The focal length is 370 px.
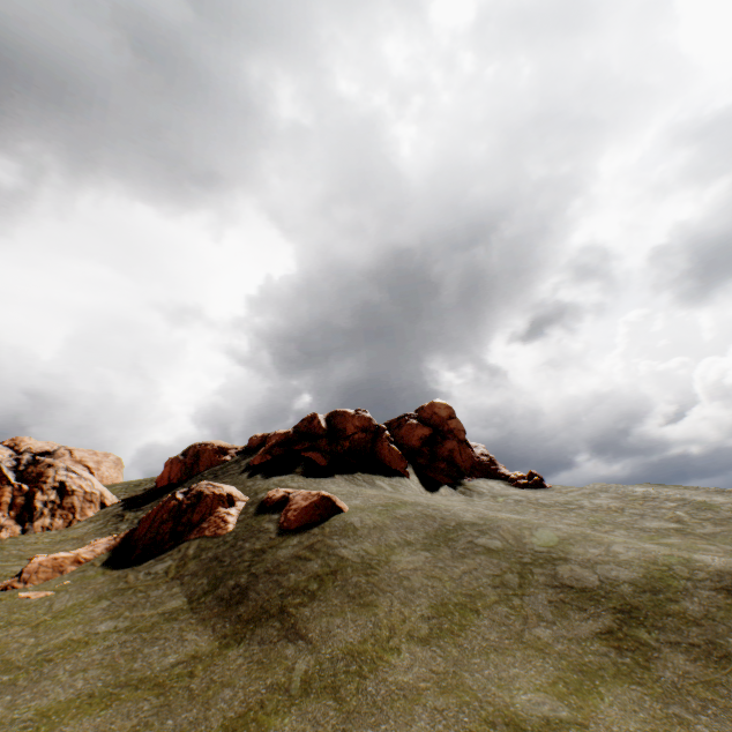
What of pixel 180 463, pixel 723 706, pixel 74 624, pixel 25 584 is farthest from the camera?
pixel 180 463

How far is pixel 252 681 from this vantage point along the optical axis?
848 centimetres

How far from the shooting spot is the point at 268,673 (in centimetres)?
864

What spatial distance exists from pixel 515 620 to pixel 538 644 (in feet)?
3.21

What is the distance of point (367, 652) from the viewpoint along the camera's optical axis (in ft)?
29.8

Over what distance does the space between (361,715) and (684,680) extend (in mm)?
7454

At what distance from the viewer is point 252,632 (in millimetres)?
10231

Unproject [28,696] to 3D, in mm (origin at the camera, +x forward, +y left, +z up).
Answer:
(8534, 7857, -7758)

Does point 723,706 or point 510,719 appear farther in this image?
point 723,706

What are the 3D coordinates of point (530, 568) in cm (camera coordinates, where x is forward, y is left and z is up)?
(1303, -580, -725)

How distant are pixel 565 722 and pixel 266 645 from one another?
697cm

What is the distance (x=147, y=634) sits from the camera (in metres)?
11.0

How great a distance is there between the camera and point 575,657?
30.3 feet

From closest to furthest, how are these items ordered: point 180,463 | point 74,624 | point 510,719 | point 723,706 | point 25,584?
point 510,719 < point 723,706 < point 74,624 < point 25,584 < point 180,463

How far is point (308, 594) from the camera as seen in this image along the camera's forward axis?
37.8 ft

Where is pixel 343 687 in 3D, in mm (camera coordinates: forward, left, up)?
(8007, 491, -7056)

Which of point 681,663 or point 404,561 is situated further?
point 404,561

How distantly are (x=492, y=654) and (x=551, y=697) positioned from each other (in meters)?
1.58

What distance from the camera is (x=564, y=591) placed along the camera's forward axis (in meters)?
11.8

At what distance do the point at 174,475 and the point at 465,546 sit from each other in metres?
26.2

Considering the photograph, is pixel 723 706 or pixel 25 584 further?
pixel 25 584

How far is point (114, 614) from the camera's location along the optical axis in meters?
12.3

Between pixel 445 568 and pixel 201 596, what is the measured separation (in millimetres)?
8500
